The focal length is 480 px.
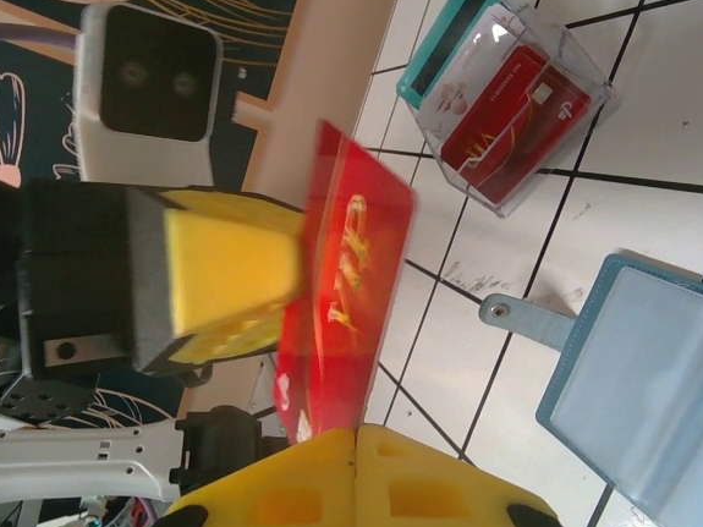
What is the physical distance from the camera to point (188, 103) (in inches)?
7.17

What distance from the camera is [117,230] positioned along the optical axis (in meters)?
0.163

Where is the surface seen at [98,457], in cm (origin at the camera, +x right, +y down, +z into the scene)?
(-22.0, 16.9, 40.9)

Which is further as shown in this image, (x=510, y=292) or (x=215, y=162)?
(x=215, y=162)

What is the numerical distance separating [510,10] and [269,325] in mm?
271

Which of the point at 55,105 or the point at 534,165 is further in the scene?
the point at 55,105

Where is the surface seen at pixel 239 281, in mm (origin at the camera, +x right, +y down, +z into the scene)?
(-29, 5, 124)

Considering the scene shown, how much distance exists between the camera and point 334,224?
0.096 metres

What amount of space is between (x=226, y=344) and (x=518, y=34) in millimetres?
264

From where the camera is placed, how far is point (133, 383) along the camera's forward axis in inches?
28.88

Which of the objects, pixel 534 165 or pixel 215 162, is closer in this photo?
pixel 534 165

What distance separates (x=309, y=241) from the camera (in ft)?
0.387

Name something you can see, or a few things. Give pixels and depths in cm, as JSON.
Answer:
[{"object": "teal card", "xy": [437, 51], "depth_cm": 35.5}]

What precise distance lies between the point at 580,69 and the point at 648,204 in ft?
0.320

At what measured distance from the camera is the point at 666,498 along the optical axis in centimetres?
20.3

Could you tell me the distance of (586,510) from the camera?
0.791ft

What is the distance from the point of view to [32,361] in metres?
0.154

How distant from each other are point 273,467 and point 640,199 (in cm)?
25.5
